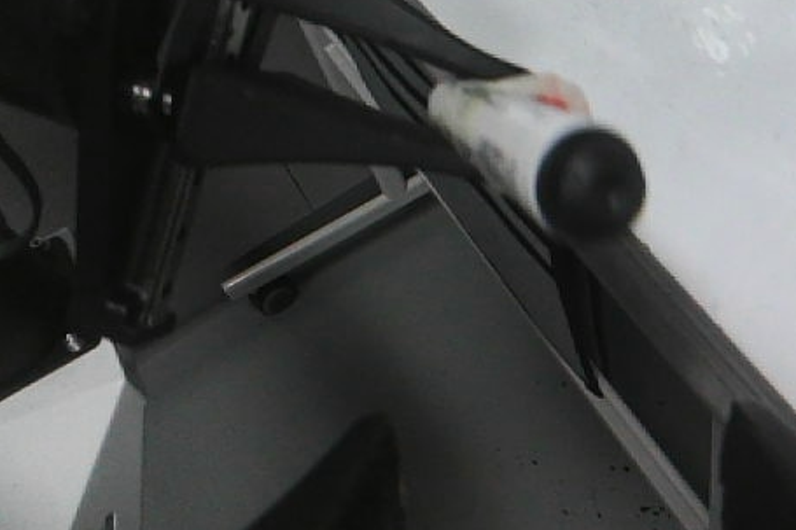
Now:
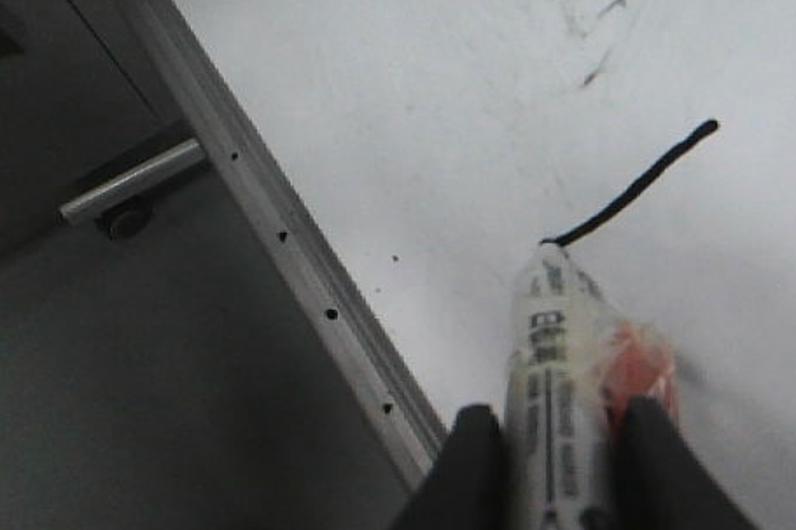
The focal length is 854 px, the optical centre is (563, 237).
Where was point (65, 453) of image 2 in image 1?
[220, 512]
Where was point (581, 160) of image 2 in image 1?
[729, 3]
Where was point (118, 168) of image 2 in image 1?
[272, 248]
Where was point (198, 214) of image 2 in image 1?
[340, 288]
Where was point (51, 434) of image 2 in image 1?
[208, 494]
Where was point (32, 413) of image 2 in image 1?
[192, 475]
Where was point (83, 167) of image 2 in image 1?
[243, 247]
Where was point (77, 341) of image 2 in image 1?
[233, 408]
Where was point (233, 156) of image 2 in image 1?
hidden
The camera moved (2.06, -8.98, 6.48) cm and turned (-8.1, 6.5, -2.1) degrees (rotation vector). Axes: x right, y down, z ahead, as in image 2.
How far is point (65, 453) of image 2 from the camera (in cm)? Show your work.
Match in image 1: (220, 512)
Lens distortion: small
With the camera's turn undone = (220, 512) rotated by (8.1, -6.5, 2.1) degrees = (108, 380)
Disparity in y = 380 - 453 = -73 px
Pixels from centre = 380 - 237 = 143 px
Depth = (focal length * move down - pixels from centre * move ahead) / disparity = (854 * (-8.98) - 143 * 6.48) / (-73) = (-7668.92 - 926.64) / (-73) = -8595.56 / (-73) = 117.7 cm
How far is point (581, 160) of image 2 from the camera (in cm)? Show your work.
Match in image 1: (729, 3)
Lens distortion: small
With the camera's turn undone = (729, 3) rotated by (8.1, -6.5, 2.1) degrees = (647, -123)
Disparity in y = -123 - 160 = -283 px
Pixels from centre = -123 - 237 = -360 px
Depth = (focal length * move down - pixels from centre * move ahead) / disparity = (854 * (-8.98) - (-360) * 6.48) / (-283) = (-7668.92 - (-2332.8)) / (-283) = -5336.12 / (-283) = 18.9 cm
